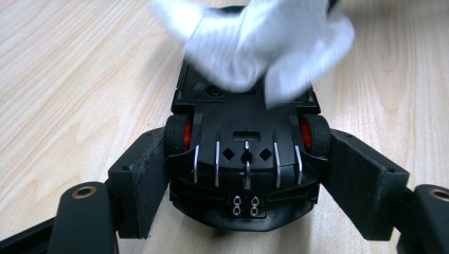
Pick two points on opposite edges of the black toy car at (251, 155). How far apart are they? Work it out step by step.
Real size ≈ 5.8 cm
Opposite edges: (164, 138), (322, 170)
Size in pixels = √((322 - 164)² + (170 - 138)²) = 161 px
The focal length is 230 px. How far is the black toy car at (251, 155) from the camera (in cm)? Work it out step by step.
Distance from the camera = focal length · real size / size in pixels = 230 · 5.8 / 161 = 8.3 cm
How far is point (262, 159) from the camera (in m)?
0.08
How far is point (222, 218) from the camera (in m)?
0.08
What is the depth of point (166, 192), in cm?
10.7
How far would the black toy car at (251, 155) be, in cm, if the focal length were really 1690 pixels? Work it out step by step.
Distance from the camera = focal length · real size / size in pixels = 1690 · 5.8 / 161 = 60.9 cm
